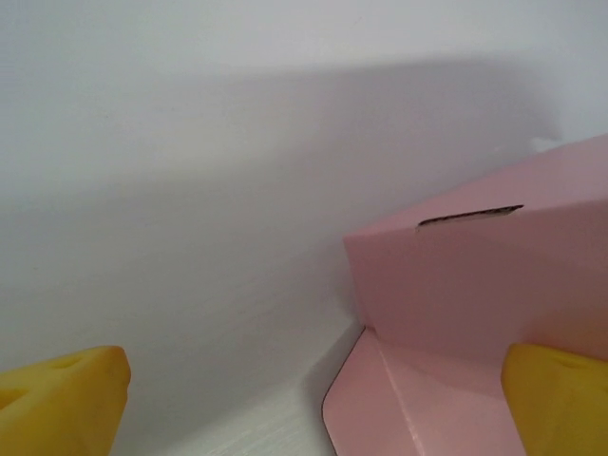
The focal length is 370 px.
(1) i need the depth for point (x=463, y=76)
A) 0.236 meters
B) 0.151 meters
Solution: A
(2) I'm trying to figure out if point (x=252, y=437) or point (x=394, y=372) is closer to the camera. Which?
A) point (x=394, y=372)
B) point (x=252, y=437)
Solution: B
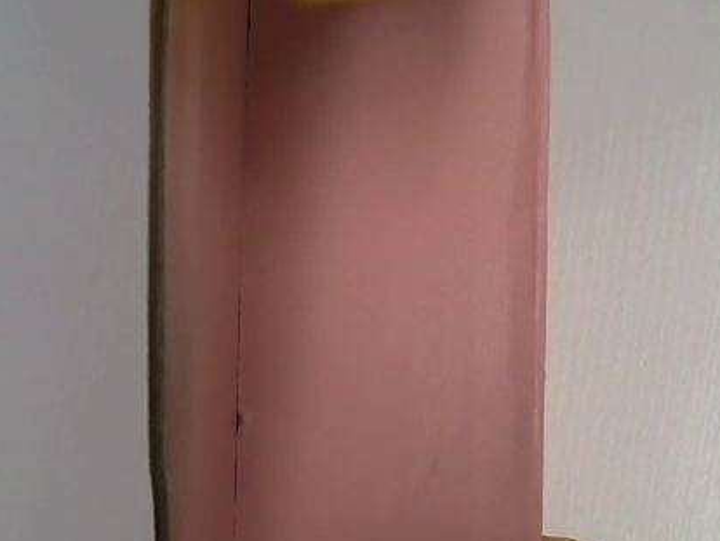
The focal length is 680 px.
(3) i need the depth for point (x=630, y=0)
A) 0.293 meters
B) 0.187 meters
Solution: B
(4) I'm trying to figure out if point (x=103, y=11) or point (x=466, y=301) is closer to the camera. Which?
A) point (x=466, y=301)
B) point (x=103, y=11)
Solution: A
